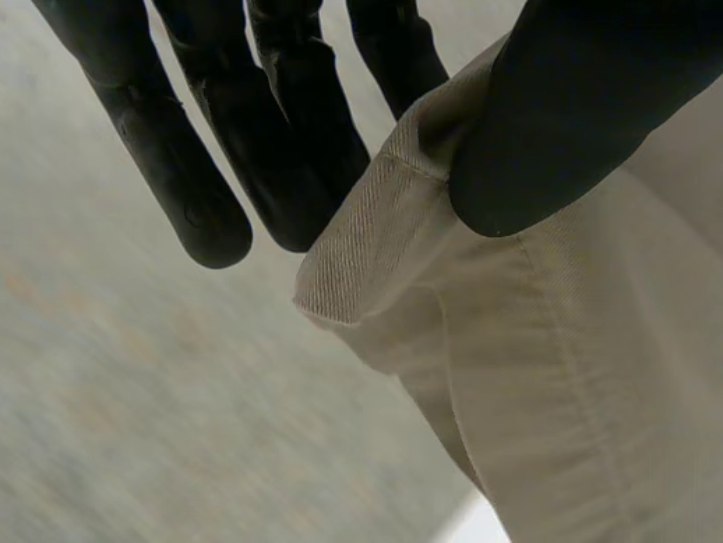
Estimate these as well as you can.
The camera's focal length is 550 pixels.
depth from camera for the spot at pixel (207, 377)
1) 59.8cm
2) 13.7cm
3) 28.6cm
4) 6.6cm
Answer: 1)
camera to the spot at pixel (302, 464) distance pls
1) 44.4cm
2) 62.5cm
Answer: 2)
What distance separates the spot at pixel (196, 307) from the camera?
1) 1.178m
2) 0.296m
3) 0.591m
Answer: 3)
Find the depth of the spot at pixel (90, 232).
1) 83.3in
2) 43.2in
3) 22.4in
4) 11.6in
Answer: 3)
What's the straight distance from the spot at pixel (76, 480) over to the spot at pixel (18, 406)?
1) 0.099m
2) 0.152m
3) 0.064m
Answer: 1)
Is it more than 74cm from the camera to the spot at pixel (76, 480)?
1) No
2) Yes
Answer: 1)
